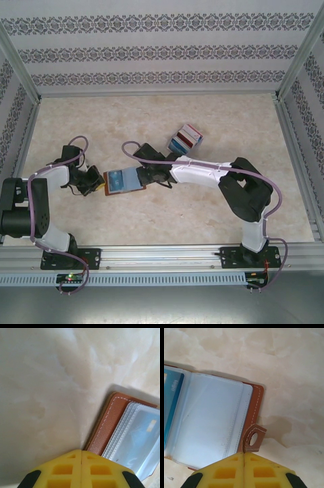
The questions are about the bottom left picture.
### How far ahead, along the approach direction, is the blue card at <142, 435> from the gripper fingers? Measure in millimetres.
20

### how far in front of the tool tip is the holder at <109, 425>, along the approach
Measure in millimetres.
7

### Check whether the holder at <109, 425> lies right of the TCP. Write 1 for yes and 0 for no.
1

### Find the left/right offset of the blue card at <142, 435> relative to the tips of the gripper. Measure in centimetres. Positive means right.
5

